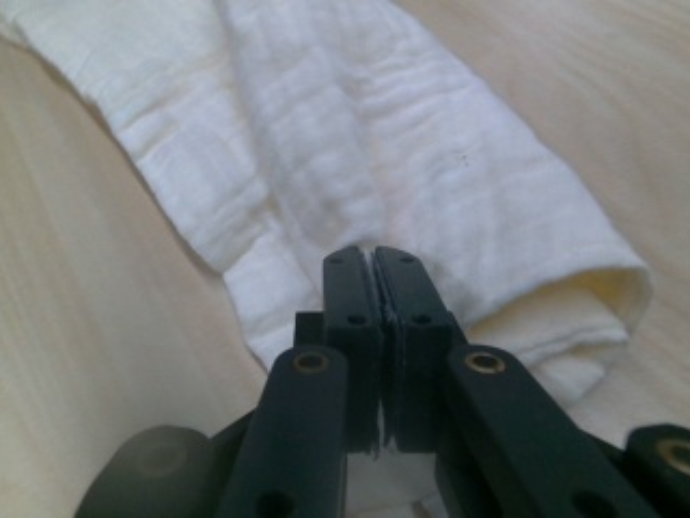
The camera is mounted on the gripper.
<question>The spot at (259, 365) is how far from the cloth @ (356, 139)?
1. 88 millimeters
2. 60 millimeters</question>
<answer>2.</answer>
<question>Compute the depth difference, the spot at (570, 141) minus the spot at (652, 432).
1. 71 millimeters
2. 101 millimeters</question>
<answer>1.</answer>
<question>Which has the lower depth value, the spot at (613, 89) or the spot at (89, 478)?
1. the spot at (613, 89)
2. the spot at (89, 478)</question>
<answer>2.</answer>
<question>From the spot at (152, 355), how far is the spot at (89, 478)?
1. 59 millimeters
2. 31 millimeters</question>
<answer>2.</answer>
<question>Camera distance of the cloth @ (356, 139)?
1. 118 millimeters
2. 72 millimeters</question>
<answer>1.</answer>
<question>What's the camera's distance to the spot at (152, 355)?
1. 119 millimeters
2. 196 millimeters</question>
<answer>1.</answer>
